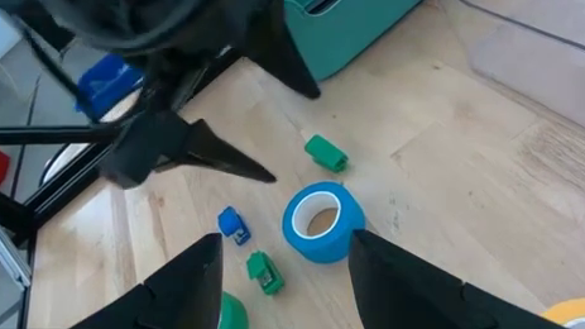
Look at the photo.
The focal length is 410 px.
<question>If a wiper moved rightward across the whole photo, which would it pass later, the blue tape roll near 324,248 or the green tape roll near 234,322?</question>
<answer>The blue tape roll.</answer>
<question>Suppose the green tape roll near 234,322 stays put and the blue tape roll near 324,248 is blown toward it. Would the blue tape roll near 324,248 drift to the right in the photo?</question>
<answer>No.</answer>
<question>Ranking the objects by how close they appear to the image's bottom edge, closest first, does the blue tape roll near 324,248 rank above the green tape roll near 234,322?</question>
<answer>No.</answer>
